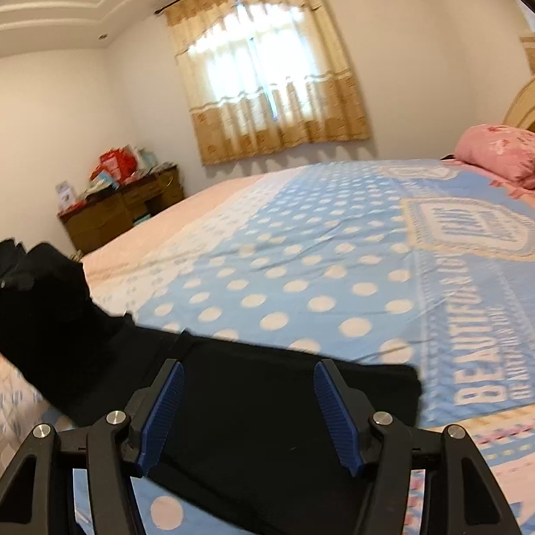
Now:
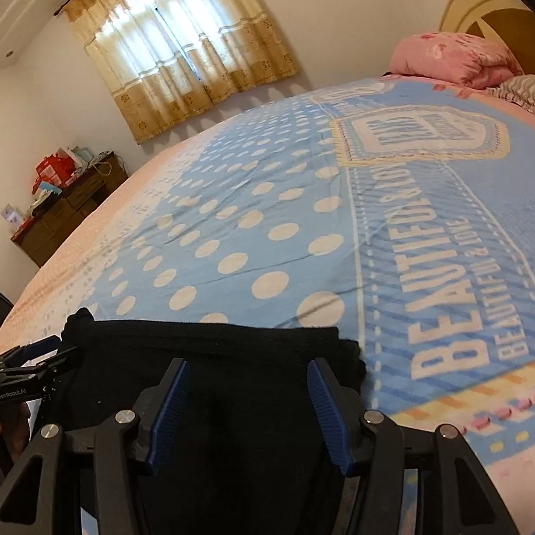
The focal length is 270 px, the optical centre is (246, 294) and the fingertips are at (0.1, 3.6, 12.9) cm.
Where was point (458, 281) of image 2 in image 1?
[490, 347]
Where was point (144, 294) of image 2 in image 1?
[231, 309]
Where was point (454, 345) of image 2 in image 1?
[484, 387]
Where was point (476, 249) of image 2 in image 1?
[505, 328]
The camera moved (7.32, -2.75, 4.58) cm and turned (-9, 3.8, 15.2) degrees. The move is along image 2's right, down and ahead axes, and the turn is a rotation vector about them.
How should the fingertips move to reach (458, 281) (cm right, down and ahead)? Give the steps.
Match in image 1: (490, 347)
Lens distortion: large, but it mostly cancels out here
Corrected for the turn = (490, 347) rotated by (9, -3.8, -15.2) degrees = (459, 243)
Parallax in y = 243 - 281 = -38 px
Pixels from centre = 243 - 294 = -51 px
Depth = (focal length × move down - pixels from centre × move ahead) / parallax = (270 × (-2.75) - (-51) × 4.58) / (-38) = (-742.5 - (-233.58)) / (-38) = -508.92 / (-38) = 13.4 cm
Right of the camera ≈ 13.7 cm
Down from the camera ≈ -0.9 cm
From the fingertips = (right, down, depth) - fingertips = (13.7, -0.9, 13.4) - (0.1, 3.6, 12.9) = (13.6, -4.5, 0.5) cm
Is that point where the fingertips would close? no
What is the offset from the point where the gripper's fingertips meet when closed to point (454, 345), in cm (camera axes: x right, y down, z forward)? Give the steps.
Match in image 1: (484, 387)
Lens distortion: large, but it mostly cancels out here
Corrected for the turn = (484, 387) rotated by (9, -3.8, -15.2) degrees = (459, 281)
Parallax in y = 281 - 345 = -64 px
Pixels from centre = 281 - 294 = -13 px
Depth = (focal length × move down - pixels from centre × move ahead) / parallax = (270 × (-2.75) - (-13) × 4.58) / (-64) = (-742.5 - (-59.54)) / (-64) = -682.96 / (-64) = 10.7 cm
Right of the camera ≈ 10.7 cm
Down from the camera ≈ 2.6 cm
From the fingertips = (right, down, depth) - fingertips = (10.7, 2.6, 10.7) - (0.1, 3.6, 12.9) = (10.6, -1.0, -2.2) cm
Is that point where the fingertips would close? no
